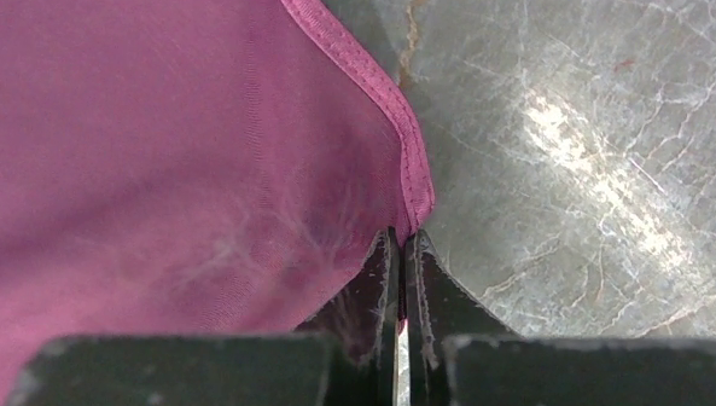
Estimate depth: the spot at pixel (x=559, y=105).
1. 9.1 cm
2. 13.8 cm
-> 2
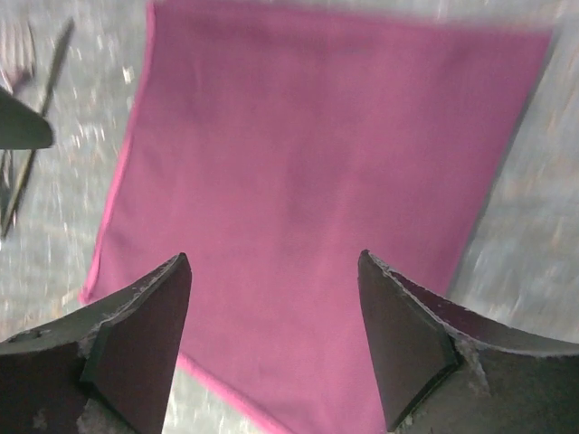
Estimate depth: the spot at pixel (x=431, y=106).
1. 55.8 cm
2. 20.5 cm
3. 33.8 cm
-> 2
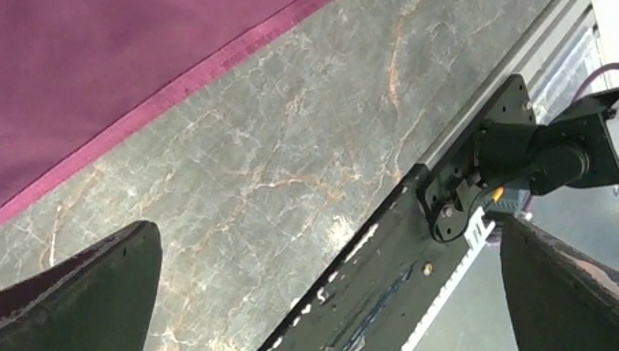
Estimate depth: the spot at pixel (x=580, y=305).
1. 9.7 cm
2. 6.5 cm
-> 1
